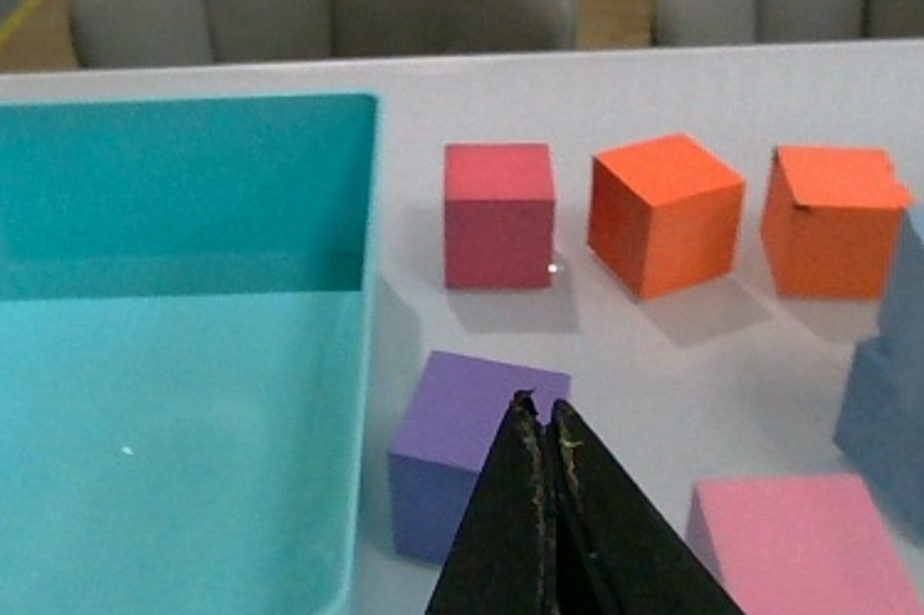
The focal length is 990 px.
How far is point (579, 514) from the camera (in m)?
0.08
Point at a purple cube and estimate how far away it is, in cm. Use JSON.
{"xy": [465, 448], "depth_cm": 36.1}
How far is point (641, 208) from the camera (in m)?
0.51
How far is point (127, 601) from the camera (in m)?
0.38
